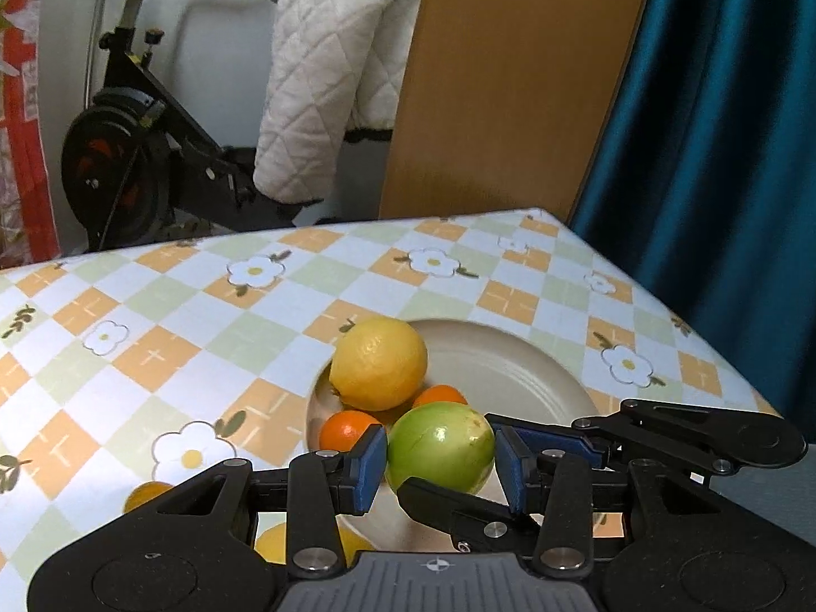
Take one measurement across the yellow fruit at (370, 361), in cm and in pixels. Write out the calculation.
True size ≈ 5.5 cm
Edges: (335, 352), (423, 376)
Size in the image = √((423 - 335)² + (376 - 352)²) = 91 px
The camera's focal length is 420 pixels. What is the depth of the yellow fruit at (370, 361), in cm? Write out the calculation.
Depth = focal length × true size / size in the image = 420 × 5.5 / 91 = 25.4 cm
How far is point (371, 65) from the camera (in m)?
0.637
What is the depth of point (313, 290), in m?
0.359
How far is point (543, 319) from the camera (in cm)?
39.2
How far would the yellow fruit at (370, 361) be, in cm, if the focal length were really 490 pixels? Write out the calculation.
Depth = focal length × true size / size in the image = 490 × 5.5 / 91 = 29.6 cm
